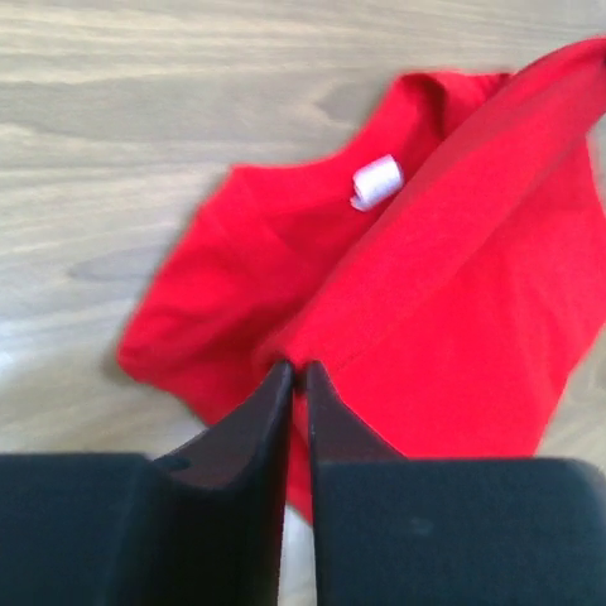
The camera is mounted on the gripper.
Direction to move the gripper sideways, away from the red cloth at [448, 306]: left.
The vertical direction in the picture that takes the white tag to the red cloth at [448, 306] is down.
In the image, the sideways direction away from the white tag for the gripper is left.
